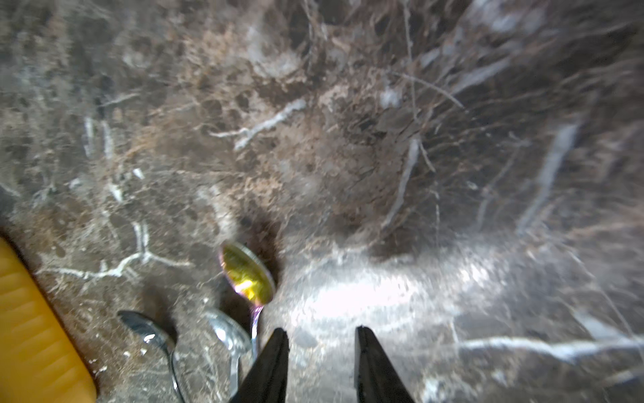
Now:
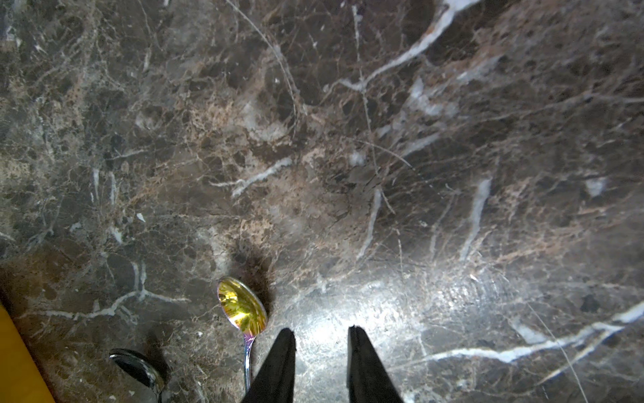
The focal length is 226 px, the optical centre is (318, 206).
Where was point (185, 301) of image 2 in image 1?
[189, 266]
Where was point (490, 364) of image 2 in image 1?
[538, 358]
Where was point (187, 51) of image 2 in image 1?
out of view
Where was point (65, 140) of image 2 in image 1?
[53, 84]
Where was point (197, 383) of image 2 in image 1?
[205, 348]
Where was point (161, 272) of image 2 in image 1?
[163, 235]
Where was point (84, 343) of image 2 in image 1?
[96, 301]
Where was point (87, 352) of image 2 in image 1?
[100, 310]
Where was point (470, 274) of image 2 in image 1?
[527, 251]
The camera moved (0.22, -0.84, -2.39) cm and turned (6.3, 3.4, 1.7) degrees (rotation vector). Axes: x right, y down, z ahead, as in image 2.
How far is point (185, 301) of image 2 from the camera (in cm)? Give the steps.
Match in image 1: (189, 266)
Lens distortion: small, but non-square pixels can throw off triangulation
Estimated depth ≈ 17.8 cm
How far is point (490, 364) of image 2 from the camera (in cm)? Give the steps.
Match in image 1: (538, 358)
Lens distortion: small, but non-square pixels can throw off triangulation
Estimated depth ≈ 13.1 cm
